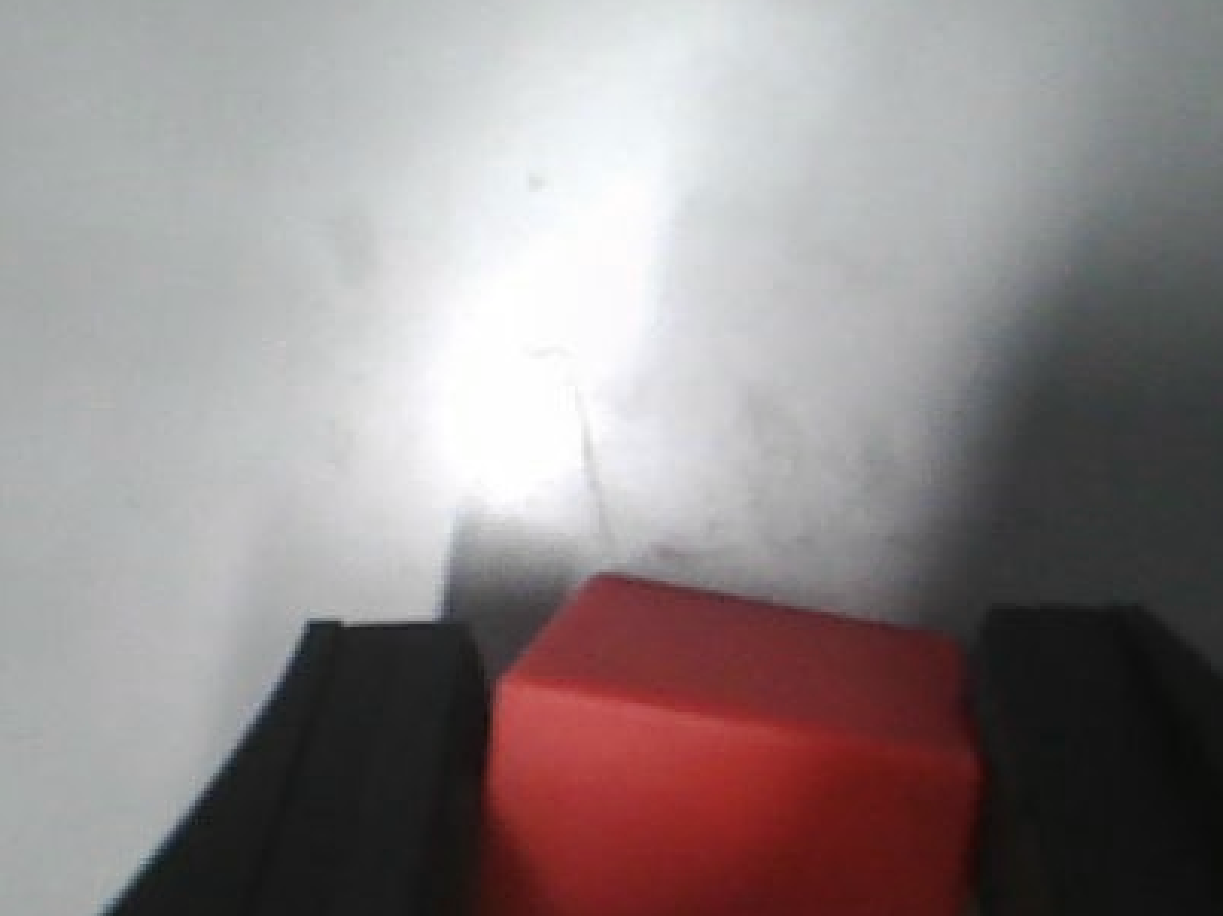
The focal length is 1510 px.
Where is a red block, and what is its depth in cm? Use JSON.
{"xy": [728, 820], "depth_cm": 10.2}
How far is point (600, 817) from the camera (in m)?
0.103
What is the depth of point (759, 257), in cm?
15.1
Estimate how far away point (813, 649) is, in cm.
12.9
